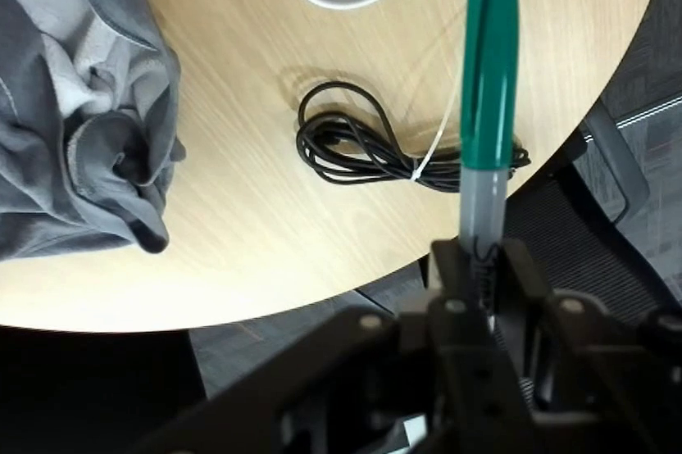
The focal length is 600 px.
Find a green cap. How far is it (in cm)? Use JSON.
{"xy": [491, 34], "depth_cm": 14.4}
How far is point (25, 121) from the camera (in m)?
0.474
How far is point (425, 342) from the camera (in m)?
0.124
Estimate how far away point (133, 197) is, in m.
0.540
